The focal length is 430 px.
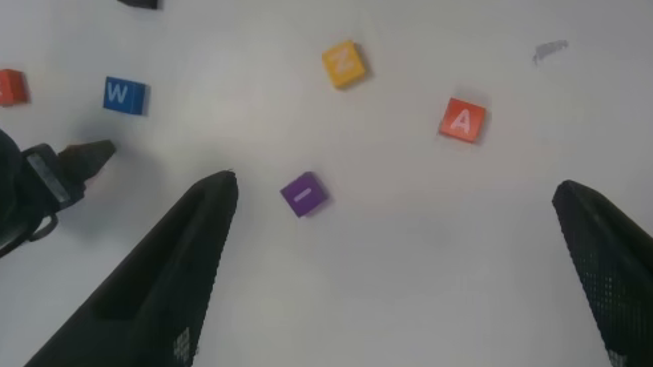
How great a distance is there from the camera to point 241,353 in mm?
422

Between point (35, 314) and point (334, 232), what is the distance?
1.103ft

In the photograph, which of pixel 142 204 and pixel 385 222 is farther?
pixel 142 204

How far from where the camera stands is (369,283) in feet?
1.275

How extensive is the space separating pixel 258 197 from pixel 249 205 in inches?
0.47

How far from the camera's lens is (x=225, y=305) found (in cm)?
42.1

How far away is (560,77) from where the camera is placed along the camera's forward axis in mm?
340

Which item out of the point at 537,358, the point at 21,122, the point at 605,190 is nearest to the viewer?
the point at 605,190

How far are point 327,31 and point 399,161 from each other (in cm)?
12.7

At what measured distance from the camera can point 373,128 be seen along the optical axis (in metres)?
0.377

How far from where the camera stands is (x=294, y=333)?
16.07 inches

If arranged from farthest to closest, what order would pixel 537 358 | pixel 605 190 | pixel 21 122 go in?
pixel 21 122 > pixel 537 358 > pixel 605 190

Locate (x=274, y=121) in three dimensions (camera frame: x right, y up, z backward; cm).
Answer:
(-4.5, 5.5, -39.6)

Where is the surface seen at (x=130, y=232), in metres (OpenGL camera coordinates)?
(-0.191, -0.048, -0.437)

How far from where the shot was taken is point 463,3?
0.353m

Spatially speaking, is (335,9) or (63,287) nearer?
(335,9)

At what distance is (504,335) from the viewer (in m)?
0.365

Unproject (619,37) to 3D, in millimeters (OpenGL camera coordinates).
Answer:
(232, 116, -329)

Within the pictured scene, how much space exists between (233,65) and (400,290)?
252mm

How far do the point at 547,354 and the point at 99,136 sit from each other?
46.4 cm

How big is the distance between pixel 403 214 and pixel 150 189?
9.53 inches

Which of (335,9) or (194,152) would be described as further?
(194,152)

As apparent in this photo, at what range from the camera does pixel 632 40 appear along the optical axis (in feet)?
1.072
